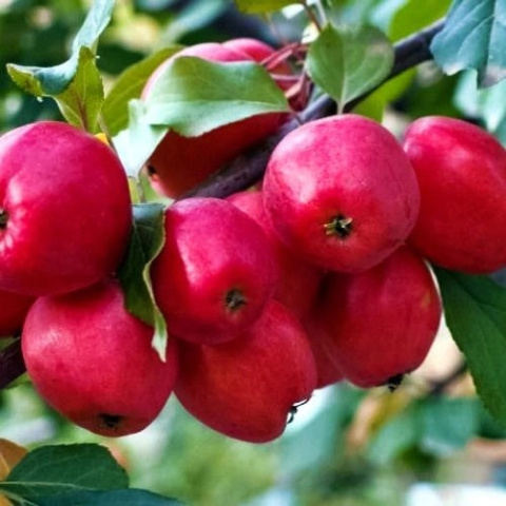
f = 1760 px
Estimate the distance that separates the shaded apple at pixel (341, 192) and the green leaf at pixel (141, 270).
approx 5.9 cm

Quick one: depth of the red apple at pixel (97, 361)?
Its depth is about 47.9 cm.

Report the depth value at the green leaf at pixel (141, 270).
Looks like 48.0 cm.

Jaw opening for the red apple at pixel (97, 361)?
It measures about 4.5 cm.

